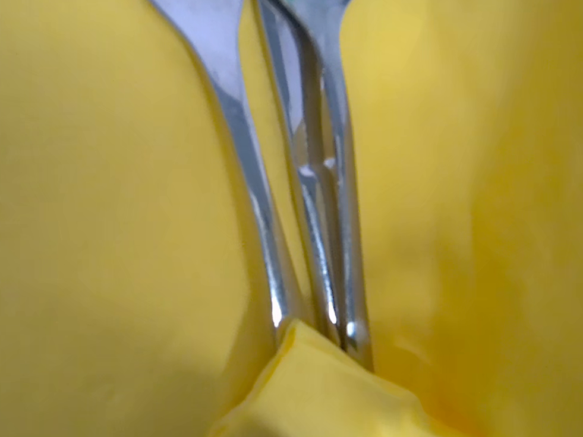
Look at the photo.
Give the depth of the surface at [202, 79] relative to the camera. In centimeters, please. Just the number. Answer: 7.4
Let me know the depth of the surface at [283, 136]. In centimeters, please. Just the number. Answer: 8.4
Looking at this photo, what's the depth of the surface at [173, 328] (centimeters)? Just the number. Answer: 7.6
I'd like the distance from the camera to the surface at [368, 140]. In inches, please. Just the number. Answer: 3.8
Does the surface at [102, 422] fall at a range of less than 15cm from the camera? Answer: yes
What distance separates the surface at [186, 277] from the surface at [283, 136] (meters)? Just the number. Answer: 0.033
